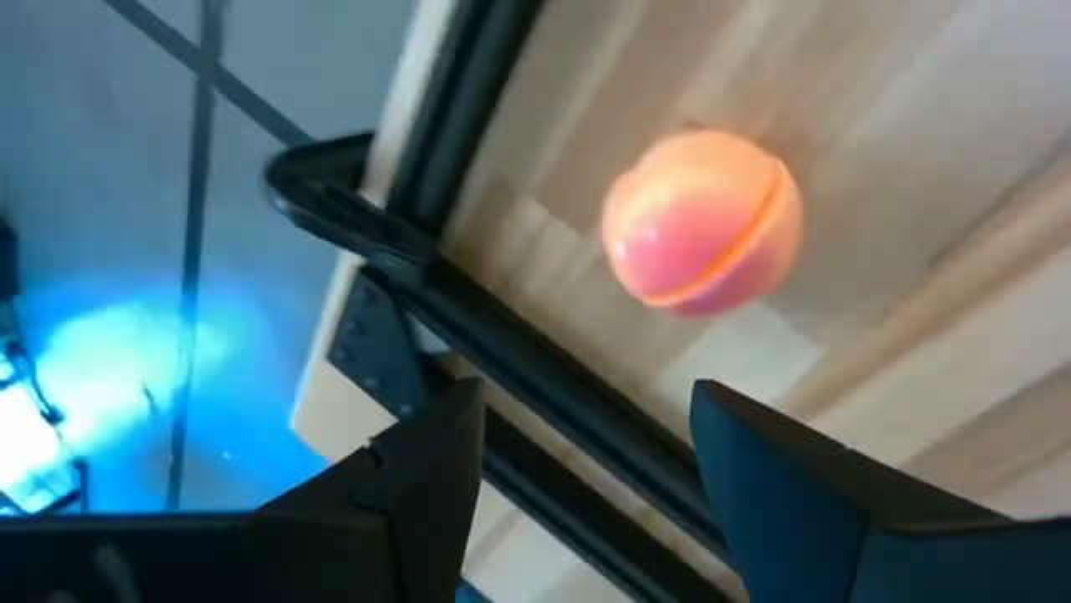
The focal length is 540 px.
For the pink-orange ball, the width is 0.060 m.
